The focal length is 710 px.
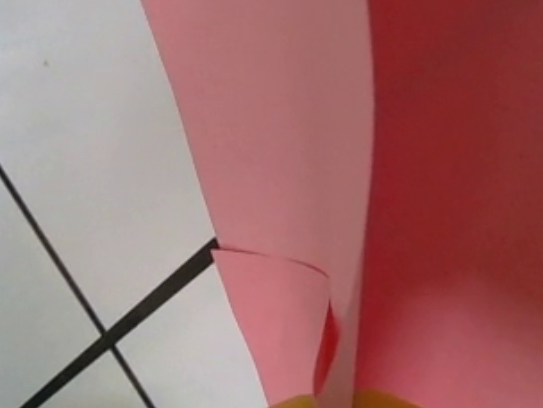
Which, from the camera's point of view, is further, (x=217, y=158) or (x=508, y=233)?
(x=217, y=158)

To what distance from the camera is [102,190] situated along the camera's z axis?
6.51 inches

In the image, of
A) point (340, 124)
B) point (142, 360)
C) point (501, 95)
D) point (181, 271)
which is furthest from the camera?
point (142, 360)

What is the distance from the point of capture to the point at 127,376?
0.621ft

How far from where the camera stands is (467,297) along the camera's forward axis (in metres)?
0.10

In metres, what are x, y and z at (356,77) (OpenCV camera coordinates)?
(0.013, -0.019, 0.106)

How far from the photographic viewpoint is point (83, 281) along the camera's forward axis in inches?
7.35

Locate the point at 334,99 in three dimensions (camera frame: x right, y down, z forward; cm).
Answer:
(1.0, -1.6, 11.0)

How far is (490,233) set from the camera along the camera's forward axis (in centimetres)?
9.8

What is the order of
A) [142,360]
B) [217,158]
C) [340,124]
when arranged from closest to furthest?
[340,124], [217,158], [142,360]

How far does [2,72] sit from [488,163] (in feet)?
0.42

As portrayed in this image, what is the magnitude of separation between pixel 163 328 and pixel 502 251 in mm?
95

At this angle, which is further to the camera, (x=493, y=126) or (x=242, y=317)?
(x=242, y=317)

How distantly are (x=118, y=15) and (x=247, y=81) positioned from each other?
3.5 cm

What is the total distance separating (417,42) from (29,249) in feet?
0.46

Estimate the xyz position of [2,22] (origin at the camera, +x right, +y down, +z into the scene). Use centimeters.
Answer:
(-6.3, -4.2, 16.7)

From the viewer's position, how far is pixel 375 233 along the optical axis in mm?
110

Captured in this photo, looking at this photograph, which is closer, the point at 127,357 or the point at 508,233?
the point at 508,233

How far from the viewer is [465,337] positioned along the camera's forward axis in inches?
4.20

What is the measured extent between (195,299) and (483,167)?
8.1cm

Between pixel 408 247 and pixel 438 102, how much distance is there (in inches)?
0.92

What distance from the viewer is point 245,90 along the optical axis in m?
0.12

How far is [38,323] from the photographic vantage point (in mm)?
212
